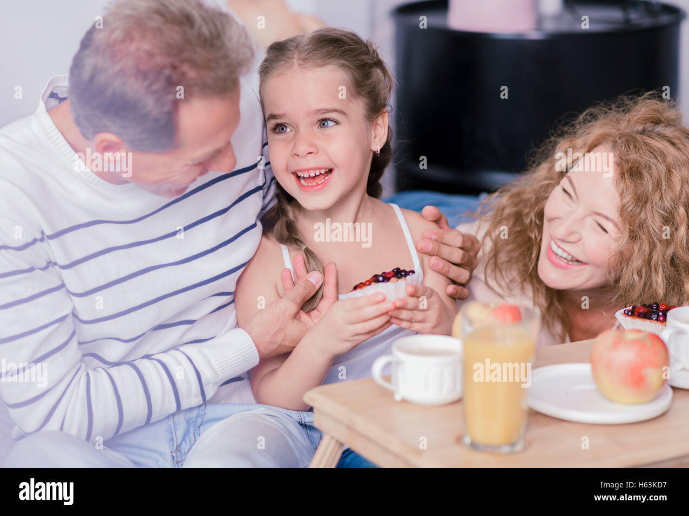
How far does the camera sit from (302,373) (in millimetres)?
1210

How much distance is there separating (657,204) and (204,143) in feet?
2.54

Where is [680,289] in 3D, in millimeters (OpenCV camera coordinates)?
(602, 57, 1394)

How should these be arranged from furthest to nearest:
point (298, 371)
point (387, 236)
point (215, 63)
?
1. point (387, 236)
2. point (298, 371)
3. point (215, 63)

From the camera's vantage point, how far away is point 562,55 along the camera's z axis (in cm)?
226

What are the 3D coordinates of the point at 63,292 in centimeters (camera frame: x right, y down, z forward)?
(-40, 5, 110)

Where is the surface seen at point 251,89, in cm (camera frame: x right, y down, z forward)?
(-16, -30, 137)

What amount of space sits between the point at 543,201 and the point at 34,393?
3.34ft

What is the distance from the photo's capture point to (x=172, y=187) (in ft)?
3.72

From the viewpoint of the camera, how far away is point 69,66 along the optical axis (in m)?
1.04

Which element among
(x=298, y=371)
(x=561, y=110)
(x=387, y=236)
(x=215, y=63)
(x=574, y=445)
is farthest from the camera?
(x=561, y=110)

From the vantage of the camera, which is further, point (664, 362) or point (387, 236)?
point (387, 236)

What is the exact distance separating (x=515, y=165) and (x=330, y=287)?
1260 mm

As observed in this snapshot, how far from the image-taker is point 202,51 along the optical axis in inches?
39.8

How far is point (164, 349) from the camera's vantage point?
1.23 m

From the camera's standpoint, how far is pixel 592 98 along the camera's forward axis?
7.55ft

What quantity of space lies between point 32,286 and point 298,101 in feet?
1.66

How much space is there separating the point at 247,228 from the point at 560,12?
1747 millimetres

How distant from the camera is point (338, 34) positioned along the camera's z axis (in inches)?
52.4

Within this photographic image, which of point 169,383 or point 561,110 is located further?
point 561,110

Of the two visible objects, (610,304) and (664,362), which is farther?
(610,304)

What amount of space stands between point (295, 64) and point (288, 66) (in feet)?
0.04

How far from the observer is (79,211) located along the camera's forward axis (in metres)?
1.10
